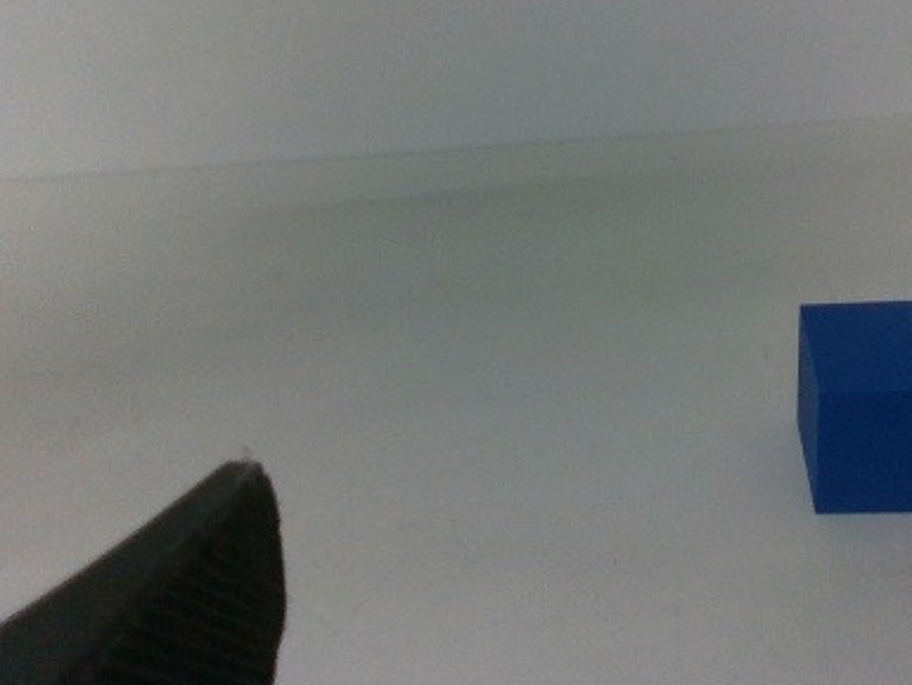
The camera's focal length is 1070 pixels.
1. Along the gripper's forward direction, how far do the fingertips have left to the small matte dark blue cube at x=889, y=368?
A) 6.4 cm
B) 20.4 cm
C) 11.4 cm
B
2. Left of the end effector or right of it, where's the small matte dark blue cube at x=889, y=368?
A) left
B) right
B
